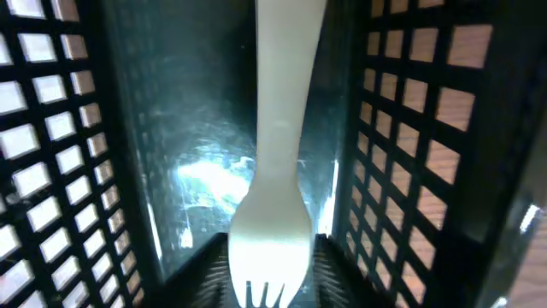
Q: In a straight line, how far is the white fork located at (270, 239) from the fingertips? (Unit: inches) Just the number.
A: 0.4
